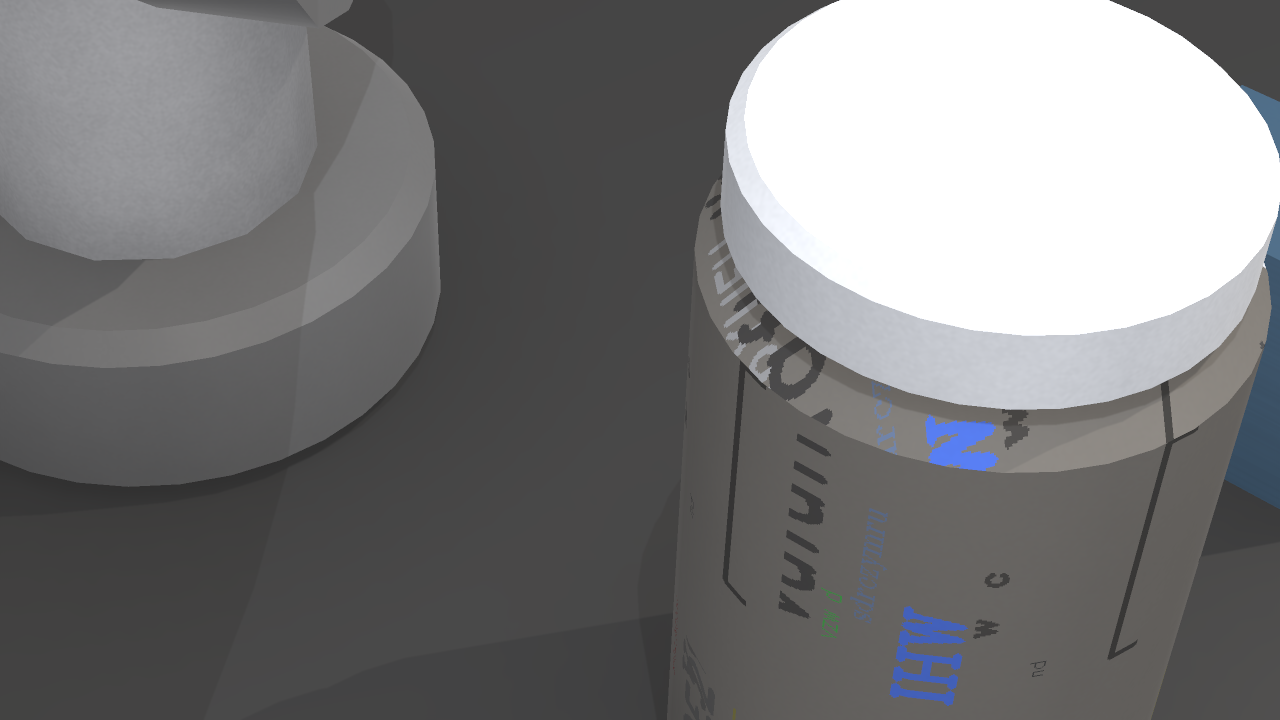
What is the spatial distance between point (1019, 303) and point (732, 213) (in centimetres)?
3.7

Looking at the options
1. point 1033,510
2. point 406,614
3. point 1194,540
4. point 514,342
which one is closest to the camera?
point 1033,510

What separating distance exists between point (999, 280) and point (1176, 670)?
13.6cm

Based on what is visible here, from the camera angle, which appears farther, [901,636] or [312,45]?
[312,45]

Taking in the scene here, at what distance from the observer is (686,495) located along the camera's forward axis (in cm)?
29.4

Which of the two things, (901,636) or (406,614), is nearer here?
(901,636)

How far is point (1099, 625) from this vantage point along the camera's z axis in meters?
0.273

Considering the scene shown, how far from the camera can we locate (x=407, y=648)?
35.5cm

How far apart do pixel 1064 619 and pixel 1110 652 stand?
0.013m

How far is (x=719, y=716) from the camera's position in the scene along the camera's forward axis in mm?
305

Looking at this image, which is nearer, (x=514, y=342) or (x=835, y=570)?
(x=835, y=570)

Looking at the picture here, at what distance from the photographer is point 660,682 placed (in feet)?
1.155

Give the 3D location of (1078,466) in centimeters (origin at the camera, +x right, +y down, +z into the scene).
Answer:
(4.7, 1.1, 25.0)

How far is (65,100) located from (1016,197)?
0.157 metres

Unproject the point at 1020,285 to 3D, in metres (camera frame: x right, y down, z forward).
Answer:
(0.040, -0.008, 0.240)

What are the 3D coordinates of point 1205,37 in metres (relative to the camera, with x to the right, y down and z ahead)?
(0.115, -0.066, 0.472)

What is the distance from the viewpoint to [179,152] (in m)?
0.352

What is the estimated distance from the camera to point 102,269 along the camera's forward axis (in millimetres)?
363

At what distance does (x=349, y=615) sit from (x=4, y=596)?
54 mm

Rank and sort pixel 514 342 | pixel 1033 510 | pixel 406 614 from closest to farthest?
pixel 1033 510 → pixel 406 614 → pixel 514 342

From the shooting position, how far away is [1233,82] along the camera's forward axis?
0.266 m

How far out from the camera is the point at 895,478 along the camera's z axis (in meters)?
0.253
